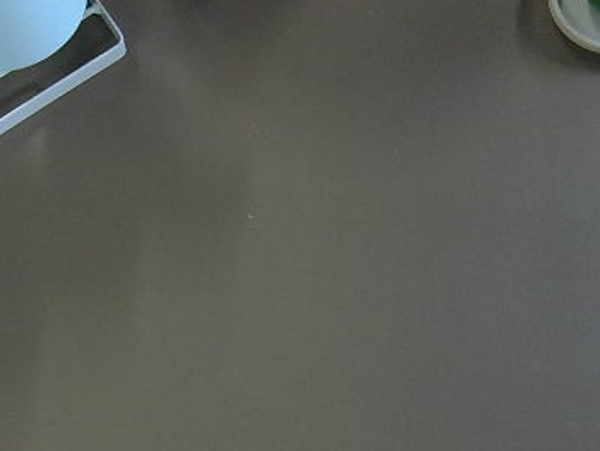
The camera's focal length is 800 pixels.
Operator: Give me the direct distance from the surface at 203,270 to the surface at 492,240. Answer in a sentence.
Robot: The 3D distance between the surface at 203,270 and the surface at 492,240 comes to 15.9 cm.
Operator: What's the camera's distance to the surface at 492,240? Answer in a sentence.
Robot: From where the picture was taken, the surface at 492,240 is about 44.9 cm away.
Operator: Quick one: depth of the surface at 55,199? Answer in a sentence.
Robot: The camera's distance to the surface at 55,199 comes out to 42.8 cm.
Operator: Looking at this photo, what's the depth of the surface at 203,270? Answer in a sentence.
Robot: In camera coordinates, the surface at 203,270 has a depth of 42.7 cm.
